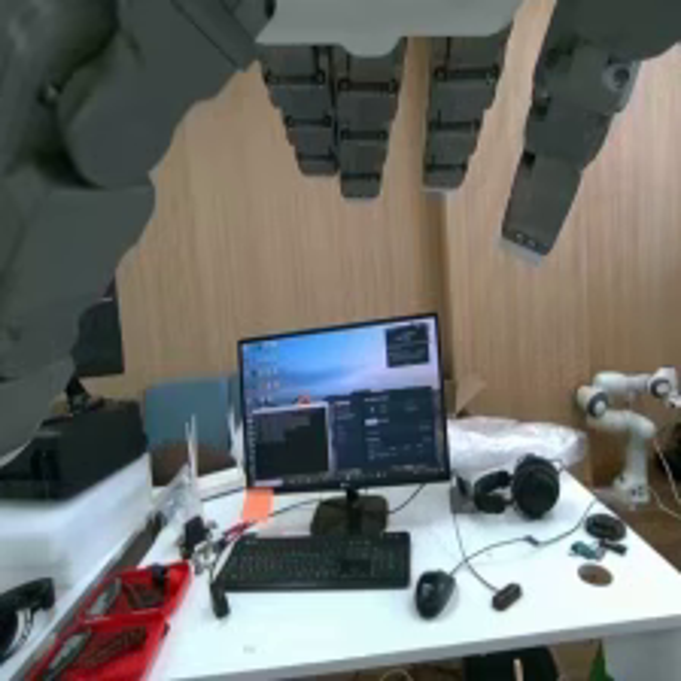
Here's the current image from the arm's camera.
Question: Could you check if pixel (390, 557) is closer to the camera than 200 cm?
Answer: yes

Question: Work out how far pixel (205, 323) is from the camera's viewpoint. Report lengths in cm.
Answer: 284.0 cm.

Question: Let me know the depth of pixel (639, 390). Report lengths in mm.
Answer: About 2480 mm from the camera.

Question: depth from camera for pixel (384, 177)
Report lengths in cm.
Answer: Close to 272.7 cm.

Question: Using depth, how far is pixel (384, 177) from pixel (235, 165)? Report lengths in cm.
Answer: Roughly 99.0 cm in a straight line.

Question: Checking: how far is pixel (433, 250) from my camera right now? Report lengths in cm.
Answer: Around 275.7 cm.

